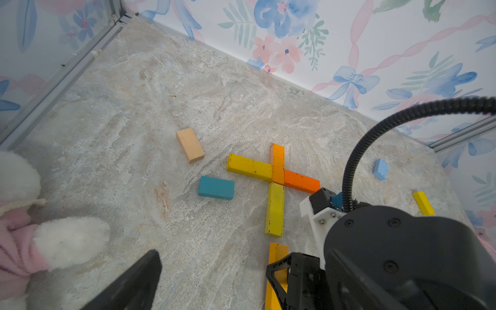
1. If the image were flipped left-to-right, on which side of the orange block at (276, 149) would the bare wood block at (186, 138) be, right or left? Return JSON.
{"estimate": "right"}
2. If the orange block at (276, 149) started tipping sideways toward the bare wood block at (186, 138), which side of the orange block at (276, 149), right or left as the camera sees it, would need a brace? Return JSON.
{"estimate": "left"}
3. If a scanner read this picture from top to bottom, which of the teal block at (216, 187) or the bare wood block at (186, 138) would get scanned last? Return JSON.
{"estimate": "the teal block"}
